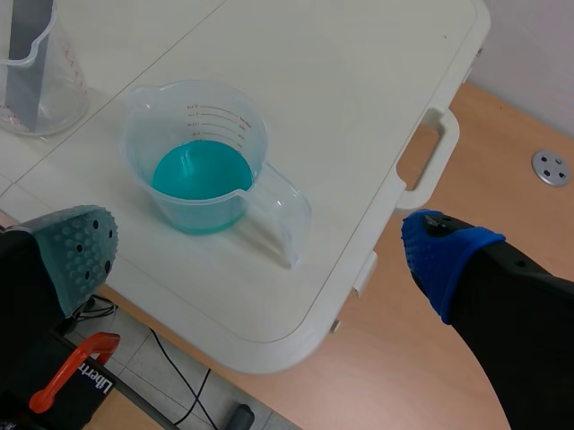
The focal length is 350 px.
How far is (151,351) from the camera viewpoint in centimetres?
106.9

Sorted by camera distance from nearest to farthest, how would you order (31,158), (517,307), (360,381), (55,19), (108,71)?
(517,307) → (55,19) → (31,158) → (108,71) → (360,381)

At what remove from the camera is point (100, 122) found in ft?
1.05

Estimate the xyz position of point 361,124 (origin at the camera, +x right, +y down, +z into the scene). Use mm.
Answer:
(74, -94, 373)

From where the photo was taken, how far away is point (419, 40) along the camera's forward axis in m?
0.44

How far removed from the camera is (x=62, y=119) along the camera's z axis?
0.979ft

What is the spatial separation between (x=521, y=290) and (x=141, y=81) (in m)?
0.37

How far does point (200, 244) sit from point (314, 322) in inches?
4.47

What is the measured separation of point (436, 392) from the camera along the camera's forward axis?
0.49m

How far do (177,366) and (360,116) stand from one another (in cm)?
99.1

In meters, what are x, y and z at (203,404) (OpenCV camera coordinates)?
(-0.268, 0.577, 1.045)

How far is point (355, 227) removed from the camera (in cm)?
32.6

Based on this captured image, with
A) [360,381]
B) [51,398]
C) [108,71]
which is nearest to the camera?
[108,71]

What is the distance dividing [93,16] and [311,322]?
377 millimetres

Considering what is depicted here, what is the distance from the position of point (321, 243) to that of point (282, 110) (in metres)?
0.14

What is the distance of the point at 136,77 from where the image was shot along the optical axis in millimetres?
345

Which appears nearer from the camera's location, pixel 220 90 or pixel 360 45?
pixel 220 90

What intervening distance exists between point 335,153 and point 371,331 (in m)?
0.29

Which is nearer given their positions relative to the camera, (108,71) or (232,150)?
(232,150)

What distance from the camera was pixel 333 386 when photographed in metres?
0.47

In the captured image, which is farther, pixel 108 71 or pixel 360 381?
pixel 360 381

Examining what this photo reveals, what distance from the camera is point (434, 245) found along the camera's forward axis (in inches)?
3.81

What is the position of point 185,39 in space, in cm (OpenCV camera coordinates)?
(-11.5, -18.6, 37.3)
